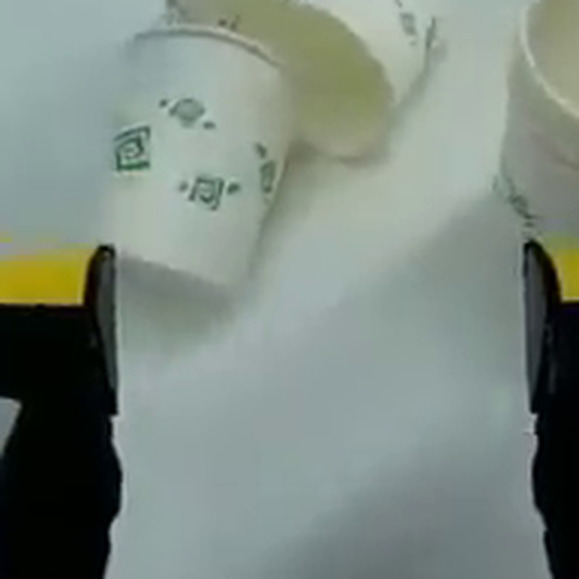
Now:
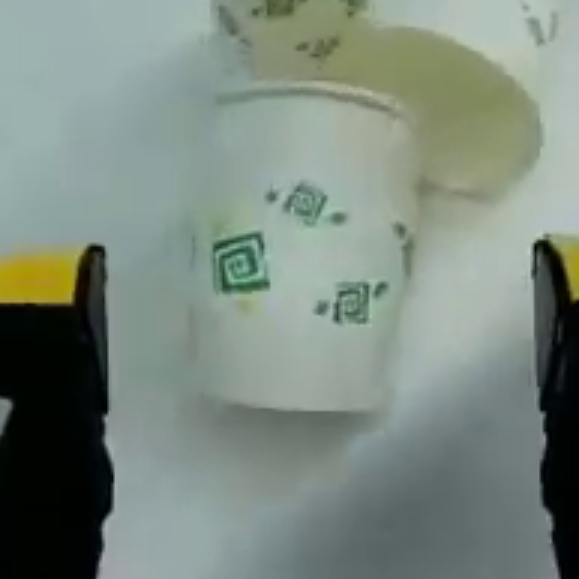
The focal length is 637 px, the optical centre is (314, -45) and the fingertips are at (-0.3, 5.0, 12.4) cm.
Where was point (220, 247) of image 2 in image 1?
[118, 139]
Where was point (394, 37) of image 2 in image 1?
[281, 7]
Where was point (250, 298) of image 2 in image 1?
[134, 175]
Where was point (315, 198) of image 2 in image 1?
[195, 109]
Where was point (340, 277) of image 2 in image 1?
[203, 170]
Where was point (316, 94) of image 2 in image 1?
[209, 36]
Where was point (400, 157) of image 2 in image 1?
[270, 94]
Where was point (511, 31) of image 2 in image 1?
[384, 21]
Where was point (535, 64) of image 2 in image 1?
[401, 51]
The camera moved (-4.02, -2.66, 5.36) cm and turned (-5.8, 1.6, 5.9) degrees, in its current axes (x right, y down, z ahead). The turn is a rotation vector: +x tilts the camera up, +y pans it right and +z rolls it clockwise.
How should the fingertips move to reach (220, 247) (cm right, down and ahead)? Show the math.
Match in image 1: (118, 139)
Lens distortion: significant, but it mostly cancels in the depth
With the camera's turn undone = (118, 139) rotated by (5.8, -1.6, -5.9) degrees = (120, 92)
Disparity in y = 92 − 247 = -155 px
Pixels from centre = 92 − (-45) = 137 px
Depth = (focal length × move down − pixels from centre × move ahead) / disparity = (637 × (-2.66) − 137 × 5.36) / (-155) = (-1694.42 − 734.32) / (-155) = -2428.74 / (-155) = 15.7 cm
Right of the camera ≈ -2.5 cm
Down from the camera ≈ 7.8 cm
Offset = (right, down, depth) − fingertips = (-2.5, 7.8, 15.7) − (-0.3, 5.0, 12.4) = (-2.2, 2.8, 3.3) cm
Is that point where the fingertips would close? no
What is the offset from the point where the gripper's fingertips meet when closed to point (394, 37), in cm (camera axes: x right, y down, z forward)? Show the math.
Match in image 1: (281, 7)
Lens distortion: small
With the camera's turn undone = (281, 7) rotated by (5.8, -1.6, -5.9) degrees = (265, -53)
Disparity in x = 265 − 394 = -129 px
Pixels from centre = 265 − 314 = -49 px
Depth = (focal length × move right − pixels from centre × move ahead) / disparity = (637 × (-4.02) − (-49) × 5.36) / (-129) = (-2560.74 − (-262.64)) / (-129) = -2298.1 / (-129) = 17.8 cm
Right of the camera = (x − centre x) × depth / focal length = (394 − 314) × 17.8 / 637 = 2.2 cm
Down from the camera = (y − centre y) × depth / focal length = (37 − (-45)) × 17.8 / 637 = 2.3 cm
Offset = (right, down, depth) − fingertips = (2.2, 2.3, 17.8) − (-0.3, 5.0, 12.4) = (2.5, -2.7, 5.4) cm
Is that point where the fingertips would close? no
